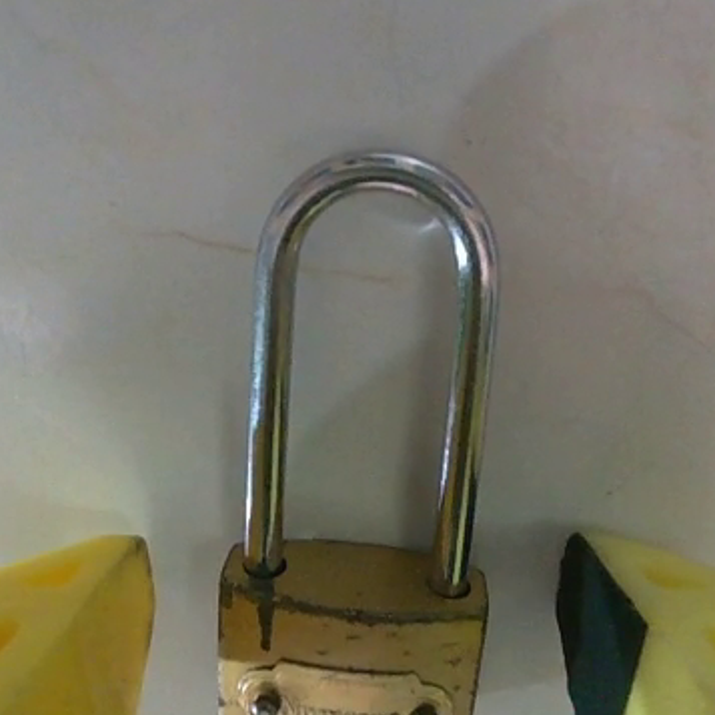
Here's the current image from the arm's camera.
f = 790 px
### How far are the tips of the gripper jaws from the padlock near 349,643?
0.4 inches.

